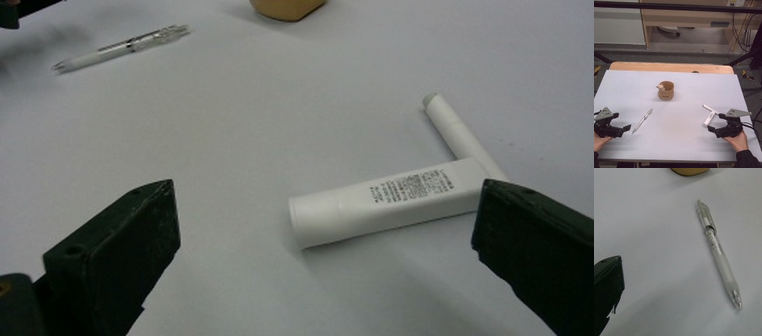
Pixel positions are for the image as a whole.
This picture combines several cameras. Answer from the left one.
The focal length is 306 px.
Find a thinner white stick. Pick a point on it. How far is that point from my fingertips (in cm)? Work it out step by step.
Where the fingertips would meet: pixel (320, 185), depth ≈ 11.2 cm
Thinner white stick: pixel (460, 132), depth ≈ 16.2 cm
Forward = object depth − fingertip depth = 16.2 − 11.2 = 5.0 cm
Right of the fingertips ≈ 7.8 cm
Down from the fingertips ≈ -2.5 cm
Distance = √(forward² + right² + down²) = √(5.0² + 7.8² + (-2.5)²) = 9.6 cm
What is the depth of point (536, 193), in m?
0.07
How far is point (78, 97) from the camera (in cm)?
28.3
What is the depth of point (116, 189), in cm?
19.7
